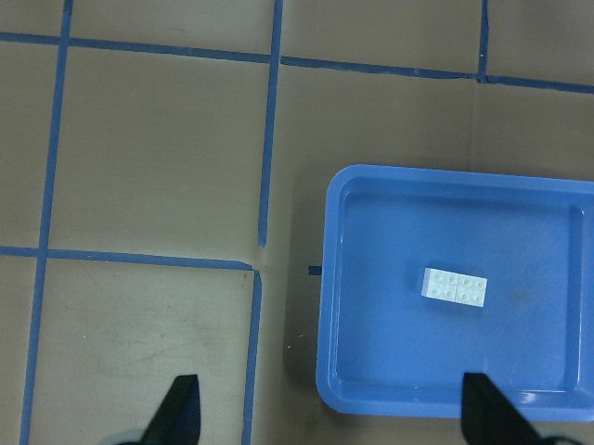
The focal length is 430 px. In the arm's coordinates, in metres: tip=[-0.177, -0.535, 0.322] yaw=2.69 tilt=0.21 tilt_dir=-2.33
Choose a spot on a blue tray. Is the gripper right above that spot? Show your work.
Blue tray: at (396, 348)
Where the gripper would land: (295, 299)
Gap right in the picture ~ 0.115 m
Gap up in the picture ~ -0.058 m
Picture right, in the arm's axes = (cos(yaw), sin(yaw)) = (cos(2.69), sin(2.69)) = (-0.900, 0.436)
Picture up, in the arm's axes = (-sin(yaw), cos(yaw)) = (-0.436, -0.900)
Move = gap right * picture right + gap up * picture up = 0.115 * (-0.900, 0.436) + (-0.058) * (-0.436, -0.900) = (-0.078, 0.102) m
New position = tip + move = (-0.177, -0.535) + (-0.078, 0.102) = (-0.255, -0.433) m
Distance to move = sqrt((-0.078)**2 + 0.102**2) = 0.128 m
Lined up (within 0.02 m)? 0.128 >= 0.02, so no
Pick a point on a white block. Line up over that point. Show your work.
White block: at (442, 285)
Where the gripper would land: (295, 299)
Gap right in the picture ~ 0.163 m
Gap up in the picture ~ 0.015 m
Picture right, in the arm's axes = (cos(yaw), sin(yaw)) = (cos(2.69), sin(2.69)) = (-0.900, 0.436)
Picture up, in the arm's axes = (-sin(yaw), cos(yaw)) = (-0.436, -0.900)
Move = gap right * picture right + gap up * picture up = 0.163 * (-0.900, 0.436) + 0.015 * (-0.436, -0.900) = (-0.153, 0.058) m
New position = tip + move = (-0.177, -0.535) + (-0.153, 0.058) = (-0.330, -0.477) m
Distance to move = sqrt((-0.153)**2 + 0.058**2) = 0.164 m
Lined up to begin with (within 0.02 m)? 0.164 >= 0.02, so no
